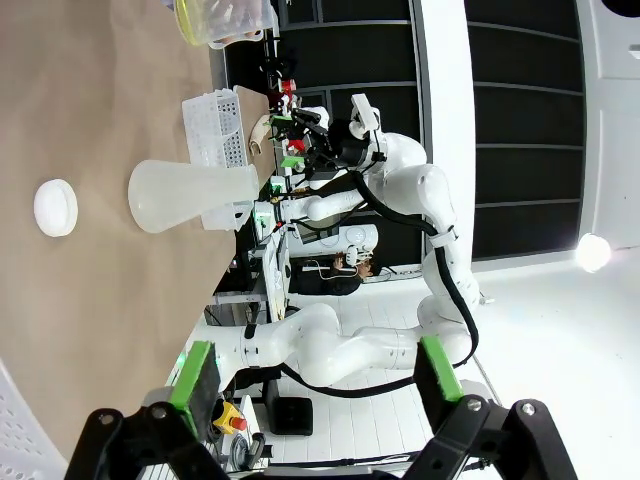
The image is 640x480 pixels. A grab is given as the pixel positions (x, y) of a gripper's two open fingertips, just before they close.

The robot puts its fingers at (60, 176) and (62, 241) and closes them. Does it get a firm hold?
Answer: Yes

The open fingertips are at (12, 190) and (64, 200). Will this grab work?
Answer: No

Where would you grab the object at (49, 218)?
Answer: [[49, 170], [60, 247]]

